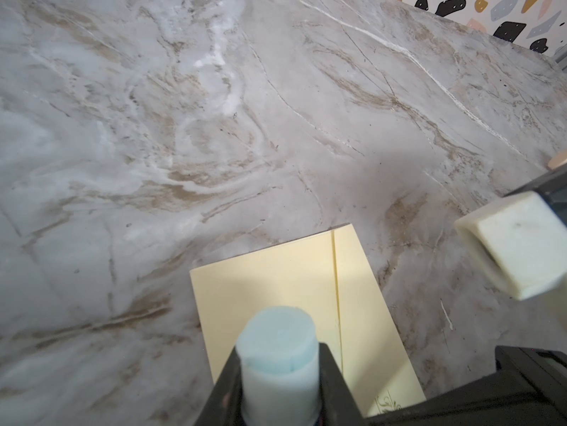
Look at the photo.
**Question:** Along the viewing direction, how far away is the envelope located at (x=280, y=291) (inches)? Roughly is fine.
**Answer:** About 5 inches.

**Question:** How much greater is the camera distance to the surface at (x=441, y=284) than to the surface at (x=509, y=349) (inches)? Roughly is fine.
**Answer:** About 2 inches.

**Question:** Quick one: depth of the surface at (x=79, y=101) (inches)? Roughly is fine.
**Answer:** About 6 inches.

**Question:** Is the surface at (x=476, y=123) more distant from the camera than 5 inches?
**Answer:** Yes.

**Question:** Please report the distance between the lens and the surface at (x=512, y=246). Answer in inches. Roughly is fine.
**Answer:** About 3 inches.

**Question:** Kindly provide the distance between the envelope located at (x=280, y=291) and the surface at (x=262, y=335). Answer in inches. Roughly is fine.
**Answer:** About 3 inches.

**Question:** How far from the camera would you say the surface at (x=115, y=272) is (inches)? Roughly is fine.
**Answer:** About 5 inches.

